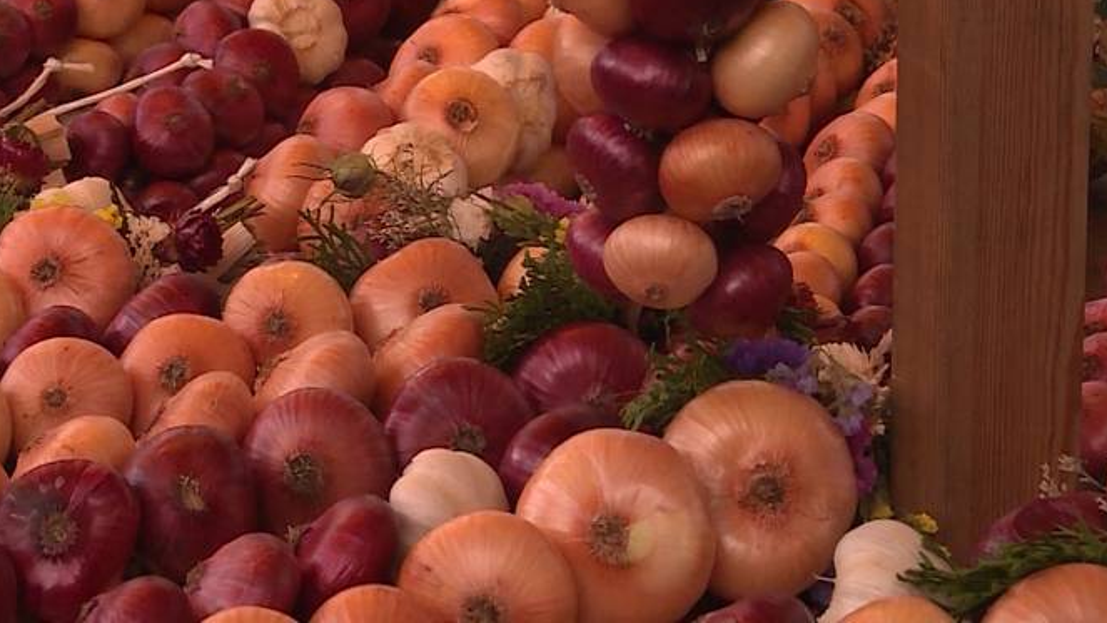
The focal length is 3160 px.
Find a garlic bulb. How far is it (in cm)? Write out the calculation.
Location: (526, 97)
Edge pixels: (513, 49), (541, 154)
Apparent size = sqrt((541 - 513)^2 + (154 - 49)^2) = 109 px
Actual size ≈ 5.8 cm
Depth = focal length * actual size / apparent size = 3160 * 5.8 / 109 = 168.1 cm
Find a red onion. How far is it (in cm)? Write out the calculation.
Location: (456, 411)
Edge pixels: (384, 418), (526, 403)
Apparent size = sqrt((526 - 384)^2 + (418 - 403)^2) = 143 px
Actual size ≈ 6.0 cm
Depth = focal length * actual size / apparent size = 3160 * 6.0 / 143 = 132.6 cm
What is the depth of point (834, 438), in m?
1.267
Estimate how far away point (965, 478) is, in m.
1.259
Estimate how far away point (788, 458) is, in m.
1.261
